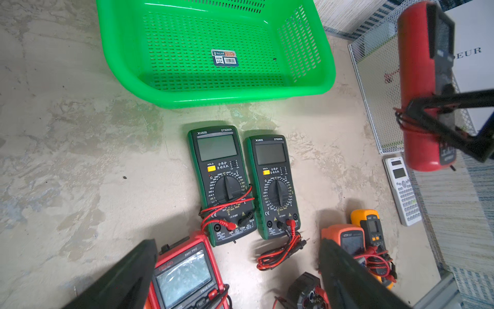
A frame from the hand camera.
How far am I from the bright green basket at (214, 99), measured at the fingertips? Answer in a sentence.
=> The distance from the fingertips to the bright green basket at (214, 99) is 176 millimetres.
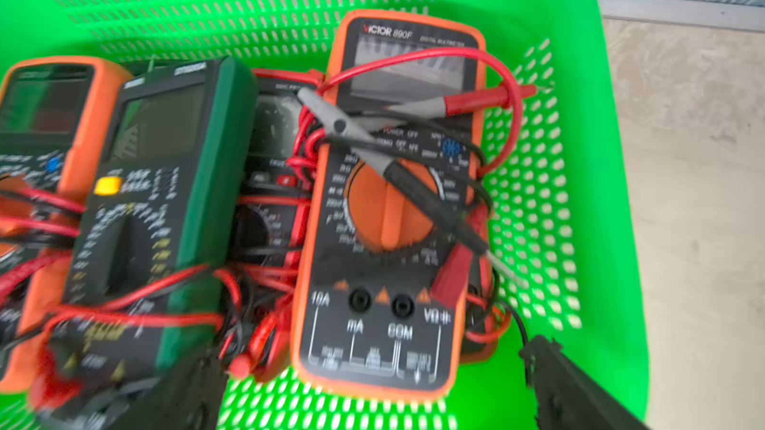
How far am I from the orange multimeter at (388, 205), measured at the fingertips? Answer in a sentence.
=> The distance from the fingertips to the orange multimeter at (388, 205) is 66 millimetres.
